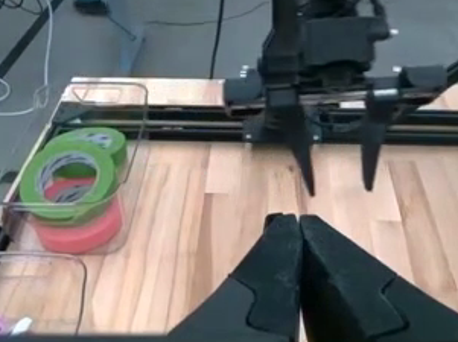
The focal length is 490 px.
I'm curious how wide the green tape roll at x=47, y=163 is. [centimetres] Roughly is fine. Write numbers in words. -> Thirteen centimetres.
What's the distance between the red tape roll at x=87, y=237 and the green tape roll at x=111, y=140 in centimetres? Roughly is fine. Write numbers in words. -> Eighteen centimetres.
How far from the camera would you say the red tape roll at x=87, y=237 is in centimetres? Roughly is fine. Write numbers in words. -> Sixty-three centimetres.
